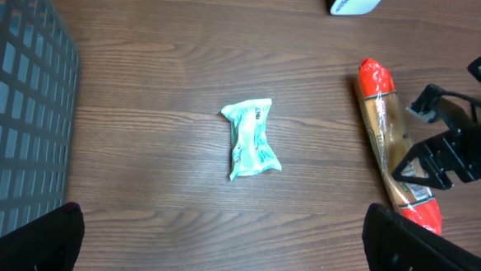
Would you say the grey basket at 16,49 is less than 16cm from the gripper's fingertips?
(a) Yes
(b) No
b

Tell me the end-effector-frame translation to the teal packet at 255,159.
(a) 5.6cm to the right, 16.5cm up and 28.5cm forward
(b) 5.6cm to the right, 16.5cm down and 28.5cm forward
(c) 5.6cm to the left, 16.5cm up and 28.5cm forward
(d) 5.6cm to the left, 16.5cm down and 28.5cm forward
b

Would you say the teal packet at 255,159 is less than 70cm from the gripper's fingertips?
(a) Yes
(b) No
a

